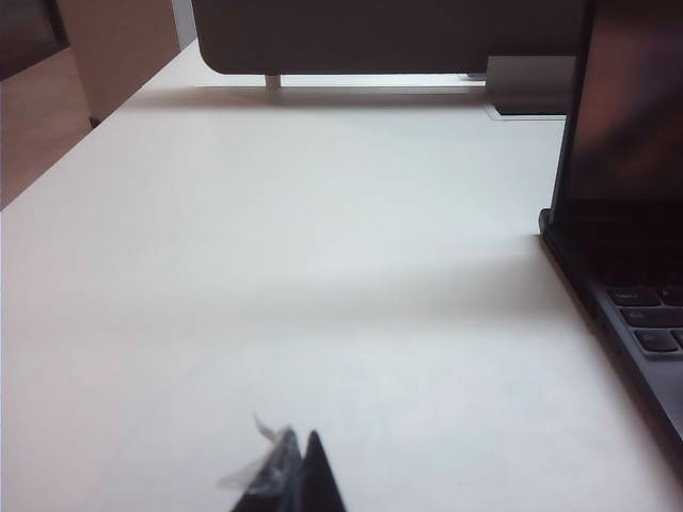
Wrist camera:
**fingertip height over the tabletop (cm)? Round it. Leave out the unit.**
13

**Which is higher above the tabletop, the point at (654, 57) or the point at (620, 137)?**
point at (654, 57)

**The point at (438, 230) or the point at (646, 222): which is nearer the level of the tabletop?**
point at (438, 230)

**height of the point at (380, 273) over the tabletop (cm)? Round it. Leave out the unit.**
0

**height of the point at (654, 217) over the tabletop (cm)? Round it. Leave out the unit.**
3

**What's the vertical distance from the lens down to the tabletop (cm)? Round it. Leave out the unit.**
22

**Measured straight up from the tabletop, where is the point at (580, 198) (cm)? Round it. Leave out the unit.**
4

